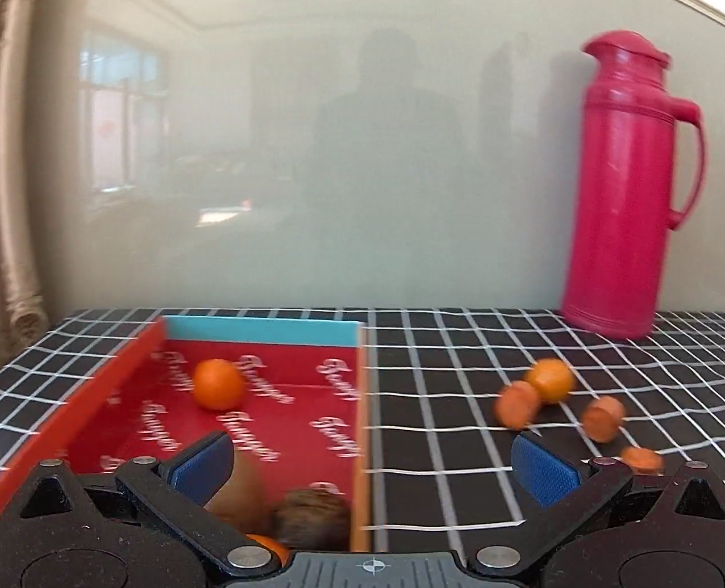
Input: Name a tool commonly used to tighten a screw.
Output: A screwdriver
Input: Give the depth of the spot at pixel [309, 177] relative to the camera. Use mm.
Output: 524 mm.
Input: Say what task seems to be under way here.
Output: The gripper seems to be sorting or moving fruit and other small items between the table and the open box.
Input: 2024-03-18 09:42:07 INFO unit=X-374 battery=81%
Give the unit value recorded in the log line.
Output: X-374
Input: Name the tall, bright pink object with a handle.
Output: It is a thermos flask or jug.
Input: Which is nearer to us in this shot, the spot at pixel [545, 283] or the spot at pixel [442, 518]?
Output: The spot at pixel [442, 518].
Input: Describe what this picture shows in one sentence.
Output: A black gripper with blue pads is over a table with a black and white grid pattern, where there is an open red box holding an orange fruit and some brown items, a few orange objects, and a tall pink flask by a pale, shiny wall.
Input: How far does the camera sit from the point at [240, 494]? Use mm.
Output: 170 mm.
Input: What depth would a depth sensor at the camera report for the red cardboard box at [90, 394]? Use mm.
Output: 216 mm.
